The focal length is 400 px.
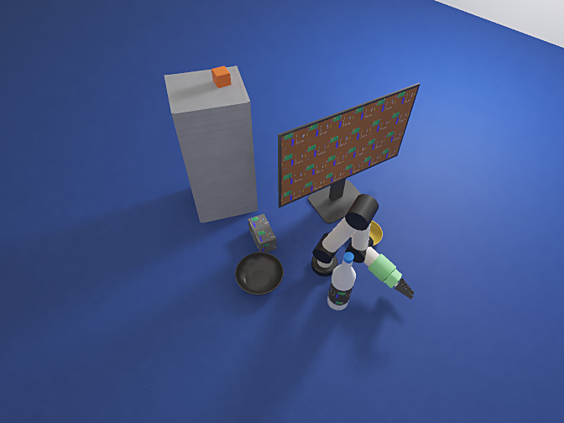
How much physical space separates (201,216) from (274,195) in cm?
32.6

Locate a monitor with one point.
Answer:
(341, 152)

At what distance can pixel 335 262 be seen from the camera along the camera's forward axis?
1.497 m

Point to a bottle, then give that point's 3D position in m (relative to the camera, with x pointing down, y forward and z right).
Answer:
(342, 284), at (0.230, 1.269, 0.190)

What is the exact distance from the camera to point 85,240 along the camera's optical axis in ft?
5.245

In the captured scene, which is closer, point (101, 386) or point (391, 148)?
point (101, 386)

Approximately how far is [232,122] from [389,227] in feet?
2.525

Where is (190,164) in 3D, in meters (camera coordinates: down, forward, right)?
(-0.160, 1.389, -0.306)

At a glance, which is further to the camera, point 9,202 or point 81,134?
point 81,134

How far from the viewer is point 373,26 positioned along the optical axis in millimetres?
2641

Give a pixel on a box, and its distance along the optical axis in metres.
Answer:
(262, 233), 1.528 metres

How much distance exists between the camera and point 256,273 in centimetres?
150.5

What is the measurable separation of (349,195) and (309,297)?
50.7cm

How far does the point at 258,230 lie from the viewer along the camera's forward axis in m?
1.537

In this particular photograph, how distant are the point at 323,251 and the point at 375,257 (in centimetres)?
18.2

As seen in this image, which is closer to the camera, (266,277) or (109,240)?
(266,277)

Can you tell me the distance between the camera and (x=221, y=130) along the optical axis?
1.314 m

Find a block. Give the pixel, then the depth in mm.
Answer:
(221, 76), 1270 mm

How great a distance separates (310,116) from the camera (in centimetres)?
206.7

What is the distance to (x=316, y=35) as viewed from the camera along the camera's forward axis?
2553 millimetres

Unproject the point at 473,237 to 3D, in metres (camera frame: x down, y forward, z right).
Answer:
(0.109, 1.606, 0.786)
